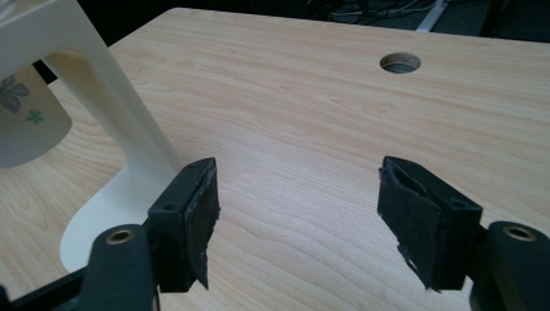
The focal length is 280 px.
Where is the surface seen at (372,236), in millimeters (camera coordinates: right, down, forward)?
(78, 63, 220)

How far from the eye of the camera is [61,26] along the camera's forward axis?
0.146 m

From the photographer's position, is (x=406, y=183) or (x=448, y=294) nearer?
(x=406, y=183)

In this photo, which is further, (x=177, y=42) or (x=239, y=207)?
(x=177, y=42)

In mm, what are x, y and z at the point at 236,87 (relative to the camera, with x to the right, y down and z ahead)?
(-52, -96, 392)

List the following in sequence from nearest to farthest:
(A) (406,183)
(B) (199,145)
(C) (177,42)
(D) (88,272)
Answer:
(D) (88,272), (A) (406,183), (B) (199,145), (C) (177,42)

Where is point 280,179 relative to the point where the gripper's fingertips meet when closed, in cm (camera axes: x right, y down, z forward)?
(-0.2, 1.4, 16.2)

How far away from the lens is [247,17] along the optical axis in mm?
540

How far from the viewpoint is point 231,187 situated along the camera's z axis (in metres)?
0.279

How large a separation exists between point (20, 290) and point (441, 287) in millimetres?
329

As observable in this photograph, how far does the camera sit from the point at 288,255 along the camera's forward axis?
0.222 metres

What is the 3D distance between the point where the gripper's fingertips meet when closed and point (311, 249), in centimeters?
12.9

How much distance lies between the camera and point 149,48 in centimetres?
52.9

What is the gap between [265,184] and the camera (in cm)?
27.3

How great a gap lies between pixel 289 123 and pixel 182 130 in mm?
136

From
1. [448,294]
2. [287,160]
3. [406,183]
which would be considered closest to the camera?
[406,183]

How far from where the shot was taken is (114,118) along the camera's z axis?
0.716 ft

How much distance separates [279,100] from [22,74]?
24.9 cm

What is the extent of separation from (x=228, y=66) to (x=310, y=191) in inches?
10.38

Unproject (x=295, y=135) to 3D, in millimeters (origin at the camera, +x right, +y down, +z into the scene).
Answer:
(23, -23, 310)

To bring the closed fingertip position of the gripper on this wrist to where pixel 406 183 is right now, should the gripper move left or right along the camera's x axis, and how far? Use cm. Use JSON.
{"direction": "right", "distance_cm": 3.2}

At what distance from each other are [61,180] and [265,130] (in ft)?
0.822

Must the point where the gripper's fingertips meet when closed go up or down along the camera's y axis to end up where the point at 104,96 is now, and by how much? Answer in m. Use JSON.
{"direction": "up", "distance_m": 0.050}

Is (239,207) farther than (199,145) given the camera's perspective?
No

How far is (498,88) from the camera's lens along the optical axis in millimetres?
301

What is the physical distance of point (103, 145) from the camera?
36.2 cm

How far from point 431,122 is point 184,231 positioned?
0.289 metres
